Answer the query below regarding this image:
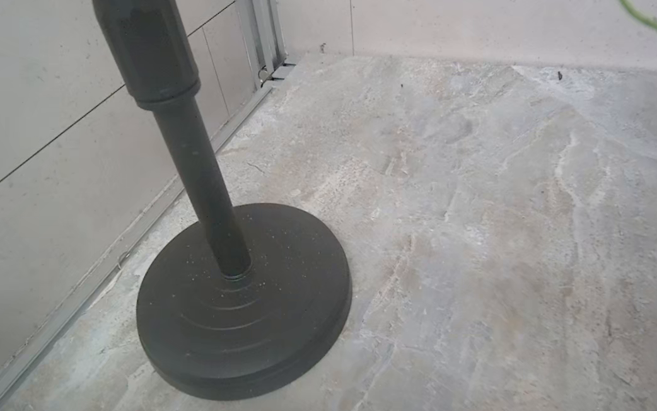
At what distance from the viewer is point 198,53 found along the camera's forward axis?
384 mm

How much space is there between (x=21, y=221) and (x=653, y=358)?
34.9 centimetres

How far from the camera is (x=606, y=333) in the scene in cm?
18.3

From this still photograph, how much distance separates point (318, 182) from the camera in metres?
0.29

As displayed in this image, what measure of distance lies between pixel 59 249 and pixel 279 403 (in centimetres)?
20.3

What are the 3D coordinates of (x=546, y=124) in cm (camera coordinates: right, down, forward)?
(15.0, -5.1, 29.7)

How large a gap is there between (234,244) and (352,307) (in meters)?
0.07

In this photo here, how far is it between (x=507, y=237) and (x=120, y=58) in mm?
197

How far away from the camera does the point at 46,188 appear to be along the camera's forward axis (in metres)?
0.28

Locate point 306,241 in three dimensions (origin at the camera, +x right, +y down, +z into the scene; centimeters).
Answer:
(-1.3, 2.0, 23.1)

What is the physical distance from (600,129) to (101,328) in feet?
1.07

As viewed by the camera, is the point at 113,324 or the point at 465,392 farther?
the point at 113,324

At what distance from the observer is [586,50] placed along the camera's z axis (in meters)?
0.38

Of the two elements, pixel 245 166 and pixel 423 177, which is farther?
pixel 245 166

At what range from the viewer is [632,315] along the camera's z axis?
18.8 cm

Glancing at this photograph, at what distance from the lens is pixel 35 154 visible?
273mm

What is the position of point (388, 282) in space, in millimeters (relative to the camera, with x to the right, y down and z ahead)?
(31, 39, 220)

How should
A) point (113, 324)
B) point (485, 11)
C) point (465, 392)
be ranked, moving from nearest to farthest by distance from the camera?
point (465, 392) → point (113, 324) → point (485, 11)

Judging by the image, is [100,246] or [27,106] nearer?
[27,106]

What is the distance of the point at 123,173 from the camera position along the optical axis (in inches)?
12.84

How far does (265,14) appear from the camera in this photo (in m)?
0.45

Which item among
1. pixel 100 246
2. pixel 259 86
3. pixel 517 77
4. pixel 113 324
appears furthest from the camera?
pixel 259 86

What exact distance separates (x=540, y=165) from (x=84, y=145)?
0.30 meters
